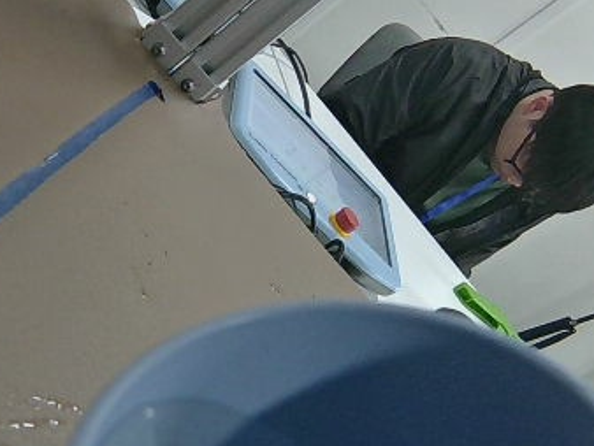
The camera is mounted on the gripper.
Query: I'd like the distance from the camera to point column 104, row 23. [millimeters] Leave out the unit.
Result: 553
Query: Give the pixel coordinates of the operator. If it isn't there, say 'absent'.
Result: column 519, row 150
